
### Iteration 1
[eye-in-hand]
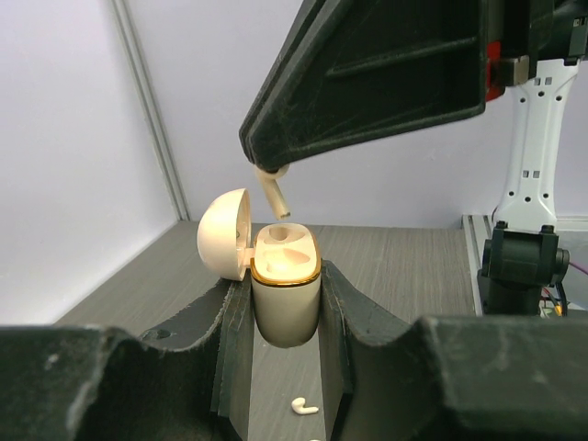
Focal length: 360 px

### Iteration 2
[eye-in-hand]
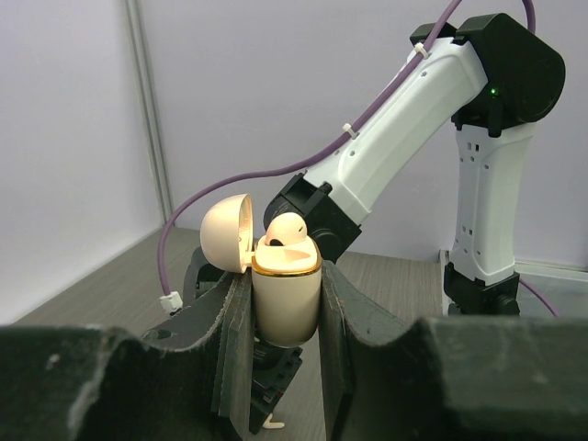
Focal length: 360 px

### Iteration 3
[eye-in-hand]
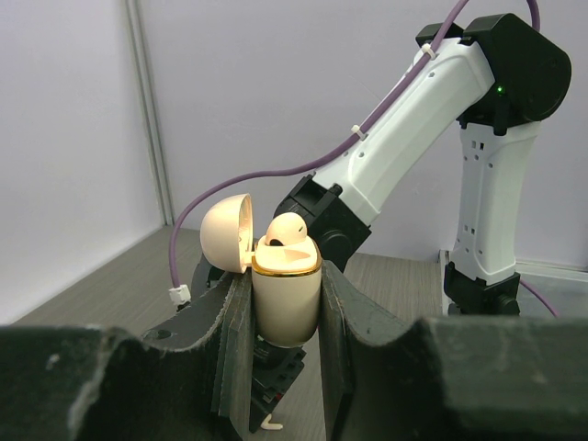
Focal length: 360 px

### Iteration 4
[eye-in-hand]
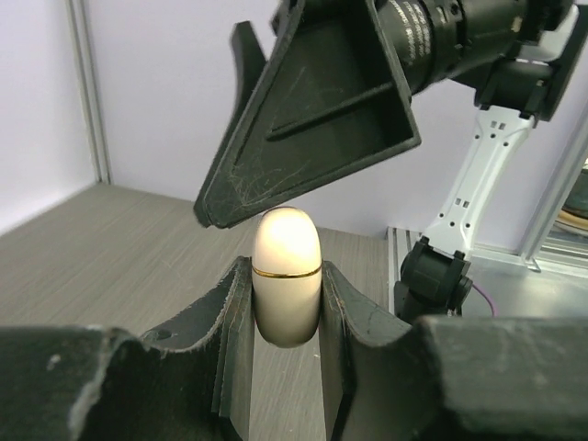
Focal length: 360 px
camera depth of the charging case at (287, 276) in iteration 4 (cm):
10.8
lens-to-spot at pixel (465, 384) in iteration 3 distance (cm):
3.2
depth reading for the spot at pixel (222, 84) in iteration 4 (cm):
75.3
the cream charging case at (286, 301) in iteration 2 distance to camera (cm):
10.9
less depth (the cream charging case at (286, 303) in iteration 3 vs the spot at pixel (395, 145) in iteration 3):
cream charging case at (286, 303) in iteration 3
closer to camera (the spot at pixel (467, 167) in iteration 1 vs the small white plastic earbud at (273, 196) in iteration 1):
small white plastic earbud at (273, 196) in iteration 1
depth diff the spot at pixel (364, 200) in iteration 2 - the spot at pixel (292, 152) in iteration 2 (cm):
-50.9
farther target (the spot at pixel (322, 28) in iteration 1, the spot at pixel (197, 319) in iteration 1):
spot at pixel (322, 28) in iteration 1
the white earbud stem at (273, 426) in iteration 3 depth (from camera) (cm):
42.6
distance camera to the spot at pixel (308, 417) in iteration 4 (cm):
40.8
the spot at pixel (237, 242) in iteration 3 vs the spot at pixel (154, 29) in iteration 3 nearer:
spot at pixel (237, 242) in iteration 3
